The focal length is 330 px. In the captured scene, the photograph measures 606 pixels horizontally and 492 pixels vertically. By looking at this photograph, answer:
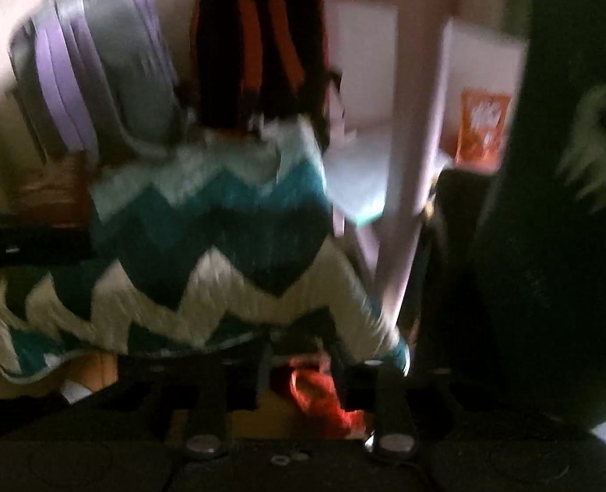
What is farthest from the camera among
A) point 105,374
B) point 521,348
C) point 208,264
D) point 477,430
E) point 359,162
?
point 359,162

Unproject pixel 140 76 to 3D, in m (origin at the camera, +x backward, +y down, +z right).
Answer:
(-0.488, -0.316, -0.295)

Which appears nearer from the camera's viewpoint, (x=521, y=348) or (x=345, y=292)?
(x=521, y=348)

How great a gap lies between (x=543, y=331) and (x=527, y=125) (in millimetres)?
125

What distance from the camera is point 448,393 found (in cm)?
7.1

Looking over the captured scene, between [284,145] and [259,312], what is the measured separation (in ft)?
1.046

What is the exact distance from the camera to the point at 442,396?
0.070m

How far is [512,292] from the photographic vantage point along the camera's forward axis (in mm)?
190

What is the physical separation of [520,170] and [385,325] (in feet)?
1.047

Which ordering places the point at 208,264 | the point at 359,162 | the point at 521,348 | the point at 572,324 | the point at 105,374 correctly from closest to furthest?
the point at 572,324 < the point at 521,348 < the point at 208,264 < the point at 105,374 < the point at 359,162

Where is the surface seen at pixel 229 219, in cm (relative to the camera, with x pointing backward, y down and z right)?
(-46.1, -3.9, -10.5)

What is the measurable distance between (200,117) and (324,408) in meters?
0.633

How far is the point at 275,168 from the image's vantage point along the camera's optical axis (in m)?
0.540

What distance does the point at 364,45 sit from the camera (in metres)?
0.619

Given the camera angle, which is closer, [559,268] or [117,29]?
[559,268]

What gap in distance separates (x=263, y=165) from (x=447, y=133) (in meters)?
0.553

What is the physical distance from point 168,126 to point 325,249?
42.6cm

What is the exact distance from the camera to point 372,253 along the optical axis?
56.0cm

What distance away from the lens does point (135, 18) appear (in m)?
0.410

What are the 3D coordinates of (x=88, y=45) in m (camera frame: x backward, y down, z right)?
(-0.388, -0.350, -0.361)

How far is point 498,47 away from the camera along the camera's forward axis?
2.123ft

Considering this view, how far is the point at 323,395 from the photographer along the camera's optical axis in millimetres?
628

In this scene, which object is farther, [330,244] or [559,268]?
[330,244]
